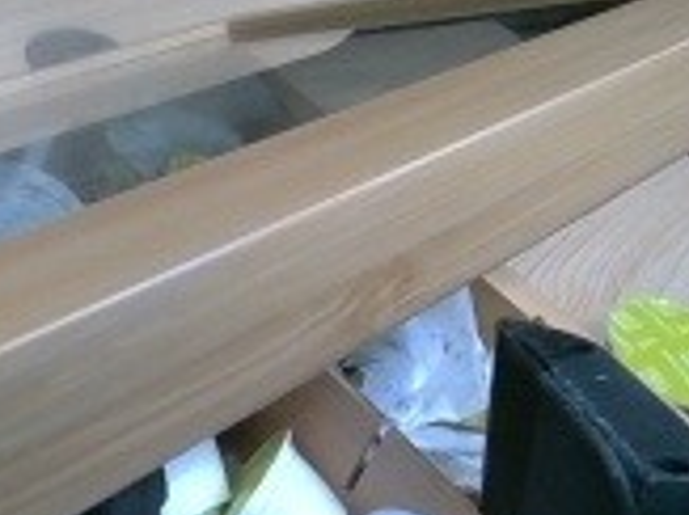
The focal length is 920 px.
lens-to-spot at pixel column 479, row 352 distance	264 mm
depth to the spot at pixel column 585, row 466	81 mm
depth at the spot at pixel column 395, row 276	83 mm
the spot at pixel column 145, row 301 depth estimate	65 mm
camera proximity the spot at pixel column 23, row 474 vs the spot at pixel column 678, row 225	the spot at pixel column 23, row 474
